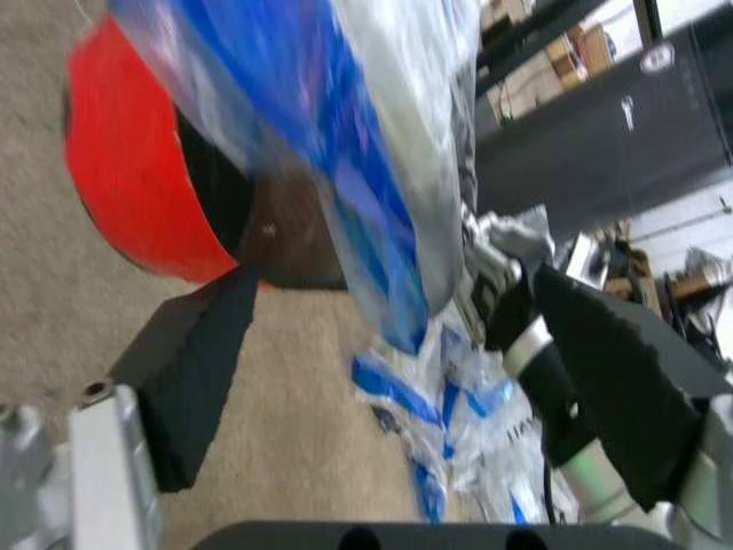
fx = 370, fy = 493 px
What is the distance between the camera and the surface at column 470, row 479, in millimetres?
790 mm
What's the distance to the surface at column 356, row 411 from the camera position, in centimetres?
65.4 cm
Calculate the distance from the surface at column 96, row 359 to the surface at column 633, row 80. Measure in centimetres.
83.1 cm
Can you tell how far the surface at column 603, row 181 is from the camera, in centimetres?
66.0 cm
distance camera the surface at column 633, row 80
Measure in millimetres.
623 mm
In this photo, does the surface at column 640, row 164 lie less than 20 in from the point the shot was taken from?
no
